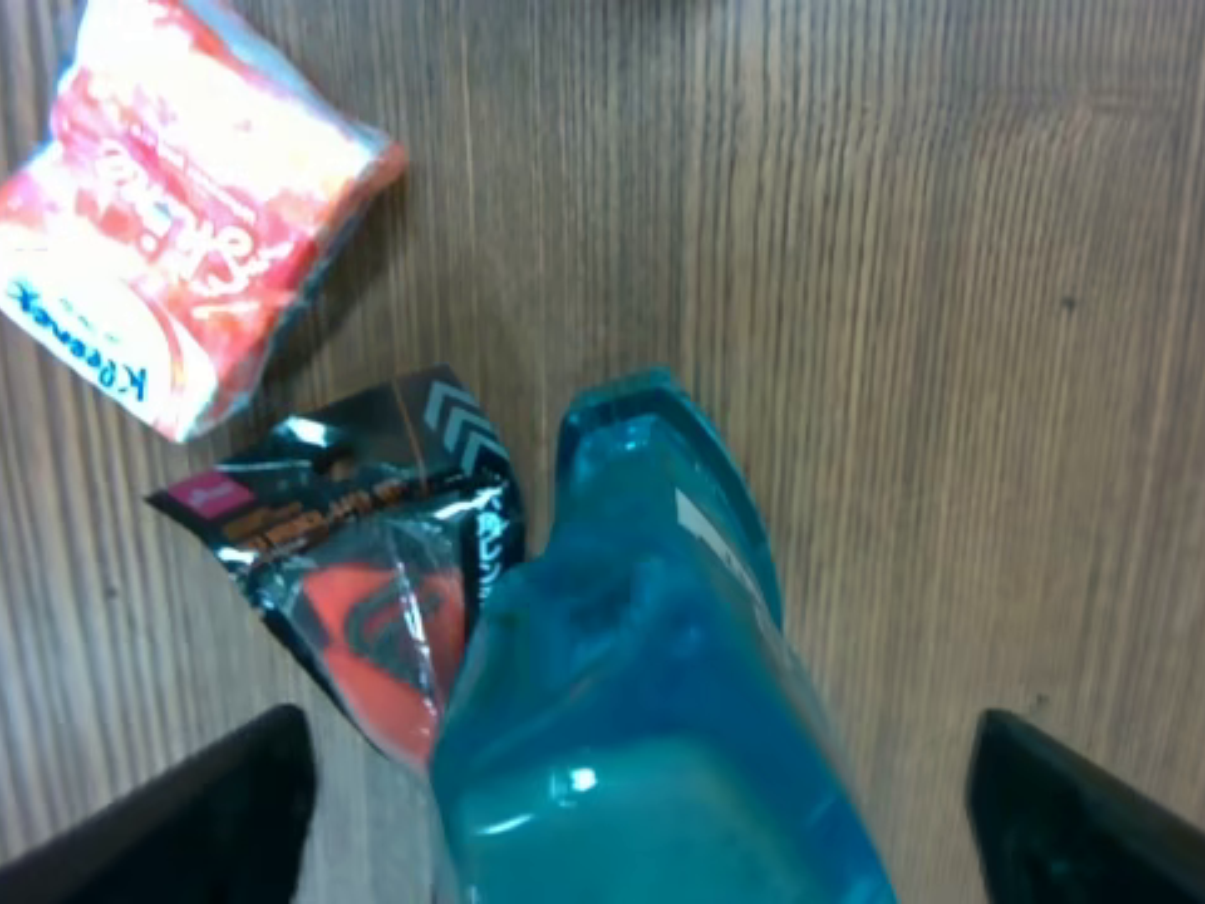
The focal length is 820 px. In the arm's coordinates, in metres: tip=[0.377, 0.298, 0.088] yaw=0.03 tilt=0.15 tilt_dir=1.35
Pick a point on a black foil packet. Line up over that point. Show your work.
Black foil packet: at (357, 523)
Where the gripper would land: (627, 482)
Error right in the image ≈ -0.056 m
Error up in the image ≈ -0.002 m
Image right, in the arm's axes = (cos(yaw), sin(yaw)) = (cos(0.03), sin(0.03)) = (1.000, 0.030)
Image up, in the arm's axes = (-sin(yaw), cos(yaw)) = (-0.030, 1.000)
Move = error right × image right + error up × image up = -0.056 × (1.000, 0.030) + (-0.002) × (-0.030, 1.000) = (-0.056, -0.004) m
New position = tip + move = (0.377, 0.298) + (-0.056, -0.004) = (0.321, 0.294) m
Distance to move = √((-0.056)² + (-0.004)²) = 0.056 m
Lined up to begin with (within 0.02 m)? 0.056 ≥ 0.02, so no
